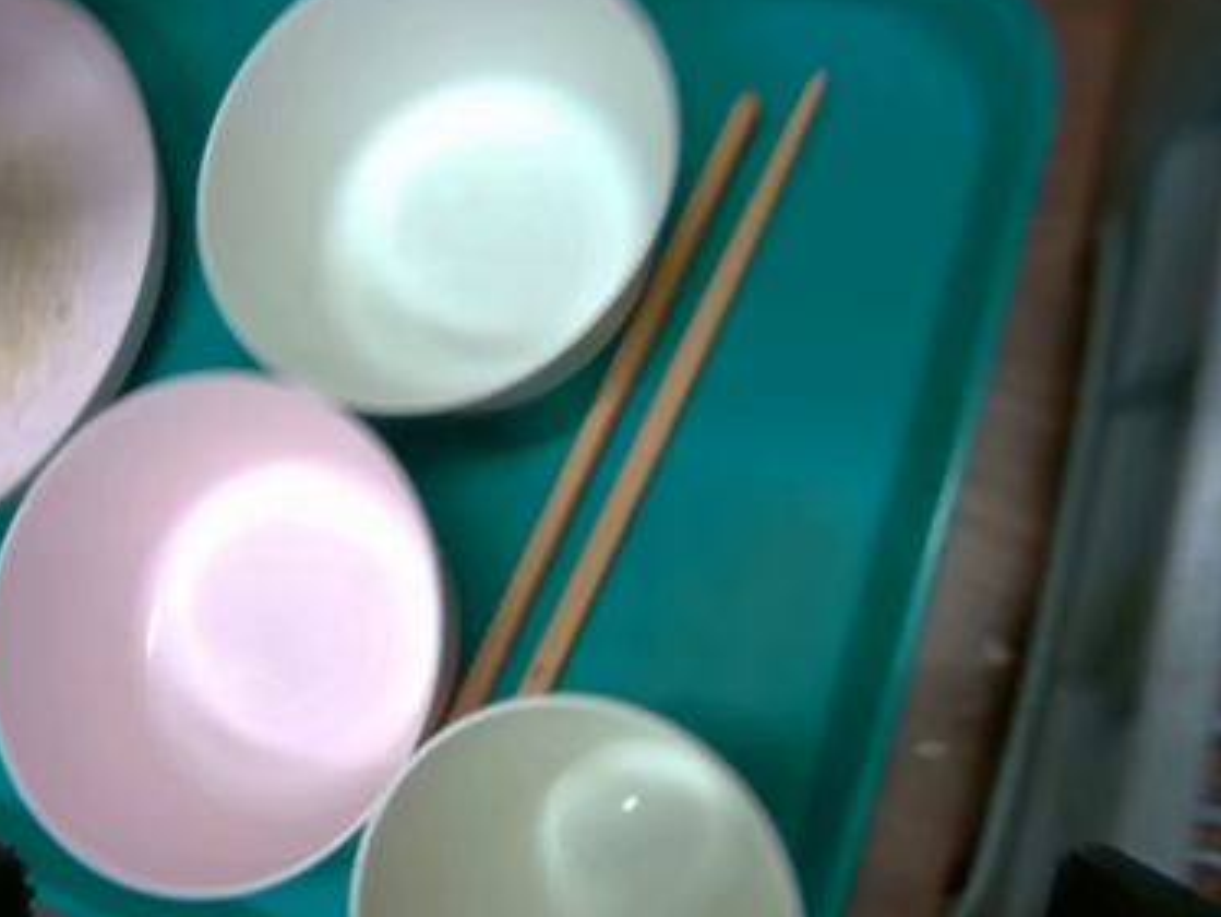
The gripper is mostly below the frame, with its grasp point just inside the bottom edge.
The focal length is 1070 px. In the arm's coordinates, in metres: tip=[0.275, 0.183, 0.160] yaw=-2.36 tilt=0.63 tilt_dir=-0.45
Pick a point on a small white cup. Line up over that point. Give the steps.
Small white cup: at (577, 889)
Spot straight below the gripper: (698, 765)
Error right in the picture ≈ -0.030 m
Error up in the picture ≈ -0.030 m
Picture right, in the arm's axes = (cos(yaw), sin(yaw)) = (cos(-2.36), sin(-2.36)) = (-0.710, -0.704)
Picture up, in the arm's axes = (-sin(yaw), cos(yaw)) = (0.704, -0.710)
Move = error right * picture right + error up * picture up = -0.030 * (-0.710, -0.704) + (-0.030) * (0.704, -0.710) = (0.000, 0.042) m
Target = tip + move = (0.275, 0.183) + (0.000, 0.042) = (0.275, 0.225) m
Distance to move = sqrt(0.000^2 + 0.042^2) = 0.042 m
Lined up already (within 0.02 m)? 0.042 >= 0.02, so no
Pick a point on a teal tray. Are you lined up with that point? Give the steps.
Teal tray: at (934, 417)
Spot straight below the gripper: (698, 765)
Error right in the picture ≈ 0.057 m
Error up in the picture ≈ 0.082 m
Picture right, in the arm's axes = (cos(yaw), sin(yaw)) = (cos(-2.36), sin(-2.36)) = (-0.710, -0.704)
Picture up, in the arm's axes = (-sin(yaw), cos(yaw)) = (0.704, -0.710)
Move = error right * picture right + error up * picture up = 0.057 * (-0.710, -0.704) + 0.082 * (0.704, -0.710) = (0.017, -0.098) m
Target = tip + move = (0.275, 0.183) + (0.017, -0.098) = (0.292, 0.085) m
Distance to move = sqrt(0.017^2 + (-0.098)^2) = 0.099 m
Lined up (within 0.02 m)? 0.099 >= 0.02, so no
